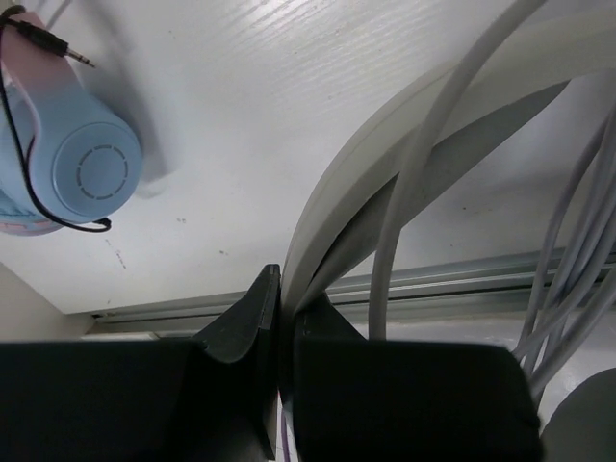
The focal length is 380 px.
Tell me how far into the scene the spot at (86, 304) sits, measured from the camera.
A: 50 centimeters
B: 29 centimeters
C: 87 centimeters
A
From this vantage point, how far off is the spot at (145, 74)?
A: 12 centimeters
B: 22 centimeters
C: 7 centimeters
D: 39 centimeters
B
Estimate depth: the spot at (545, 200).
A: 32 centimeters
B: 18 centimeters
B
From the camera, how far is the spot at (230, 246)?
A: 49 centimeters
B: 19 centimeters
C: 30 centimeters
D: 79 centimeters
C
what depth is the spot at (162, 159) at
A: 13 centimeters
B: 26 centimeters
B
